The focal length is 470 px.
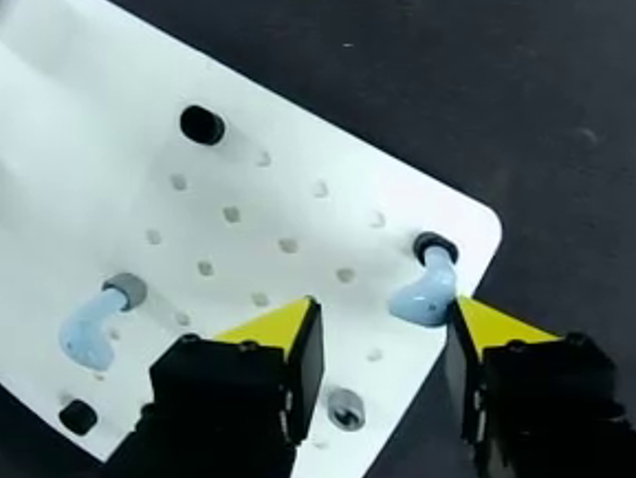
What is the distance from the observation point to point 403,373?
6.00 inches

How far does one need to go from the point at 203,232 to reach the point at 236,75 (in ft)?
0.167

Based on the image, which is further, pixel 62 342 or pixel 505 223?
pixel 505 223

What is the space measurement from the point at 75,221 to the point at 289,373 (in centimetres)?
10.7

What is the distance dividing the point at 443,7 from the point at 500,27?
0.072ft

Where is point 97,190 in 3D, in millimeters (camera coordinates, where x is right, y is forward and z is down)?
(-76, 147, -13)

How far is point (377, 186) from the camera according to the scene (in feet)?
0.473

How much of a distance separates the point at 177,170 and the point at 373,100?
0.068 metres

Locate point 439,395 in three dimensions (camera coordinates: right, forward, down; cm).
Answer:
(4.0, 15.7, 5.8)

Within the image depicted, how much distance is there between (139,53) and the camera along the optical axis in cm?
14.1

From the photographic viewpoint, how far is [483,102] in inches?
5.67

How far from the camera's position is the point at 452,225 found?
0.145 meters

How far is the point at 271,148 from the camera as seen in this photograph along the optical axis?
14.4cm

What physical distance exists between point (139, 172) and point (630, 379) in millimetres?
202

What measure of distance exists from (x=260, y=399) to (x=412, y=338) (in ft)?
0.279

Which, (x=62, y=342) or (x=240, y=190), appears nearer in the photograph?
(x=62, y=342)

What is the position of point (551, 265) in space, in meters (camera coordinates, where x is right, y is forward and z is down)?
(0.081, 0.150, 0.012)

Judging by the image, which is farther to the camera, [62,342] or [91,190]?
[91,190]

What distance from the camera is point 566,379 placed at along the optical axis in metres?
0.075

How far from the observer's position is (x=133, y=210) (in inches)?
5.82

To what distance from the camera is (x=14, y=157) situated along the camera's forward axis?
0.147m
